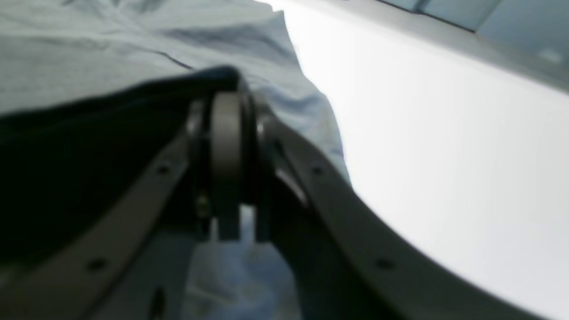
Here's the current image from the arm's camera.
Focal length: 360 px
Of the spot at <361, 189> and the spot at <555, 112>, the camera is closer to the spot at <361, 189>.
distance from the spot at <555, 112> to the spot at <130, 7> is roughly 49.3 centimetres
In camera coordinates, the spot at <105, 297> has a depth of 4.9 centimetres.
